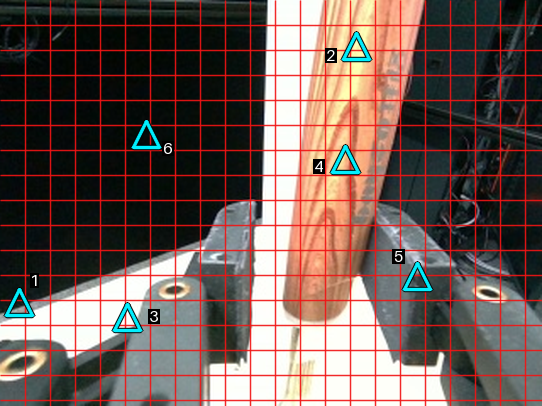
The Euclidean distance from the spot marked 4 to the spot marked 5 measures thirty millimetres.
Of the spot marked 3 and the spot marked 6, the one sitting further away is the spot marked 6.
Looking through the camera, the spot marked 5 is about seventy-four millimetres away.
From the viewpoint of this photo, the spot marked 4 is eighty-five millimetres away.
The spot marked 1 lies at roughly one thousand sixty-five millimetres from the camera.
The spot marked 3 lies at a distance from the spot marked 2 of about four hundred eighty-seven millimetres.
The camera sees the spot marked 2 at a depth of seventy-five millimetres.
